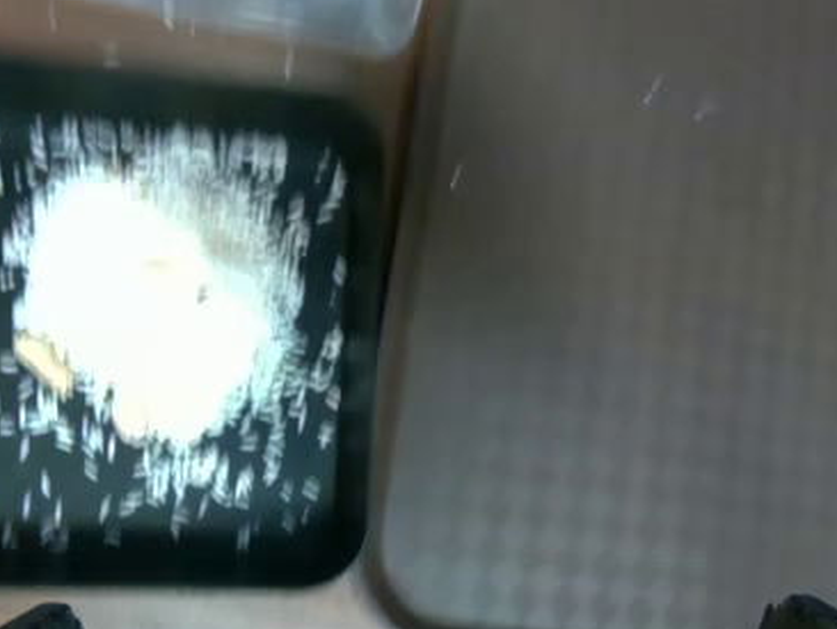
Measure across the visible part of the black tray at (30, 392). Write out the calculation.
True size ≈ 20.4 cm
Edges: (28, 581), (34, 64)
Apparent size = sqrt((34 - 28)^2 + (581 - 64)^2) = 517 px
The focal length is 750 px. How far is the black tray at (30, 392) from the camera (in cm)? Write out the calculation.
Distance from the camera = focal length * true size / apparent size = 750 * 20.4 / 517 = 29.6 cm
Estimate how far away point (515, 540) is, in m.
0.32
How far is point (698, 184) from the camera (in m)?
0.35
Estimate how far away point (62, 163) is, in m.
0.29
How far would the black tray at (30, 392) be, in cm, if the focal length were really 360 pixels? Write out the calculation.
Distance from the camera = focal length * true size / apparent size = 360 * 20.4 / 517 = 14.2 cm
